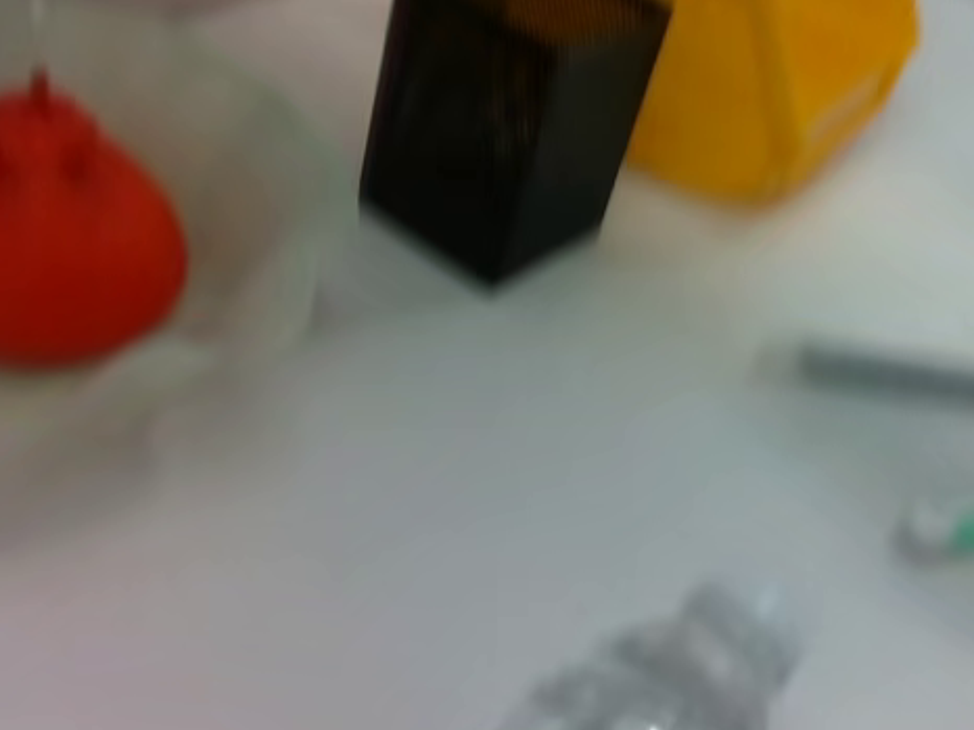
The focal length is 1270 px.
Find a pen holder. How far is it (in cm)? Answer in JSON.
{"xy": [519, 55], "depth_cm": 41.5}
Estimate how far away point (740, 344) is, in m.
0.487
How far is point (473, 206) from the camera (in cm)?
45.6
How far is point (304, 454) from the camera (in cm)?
38.8
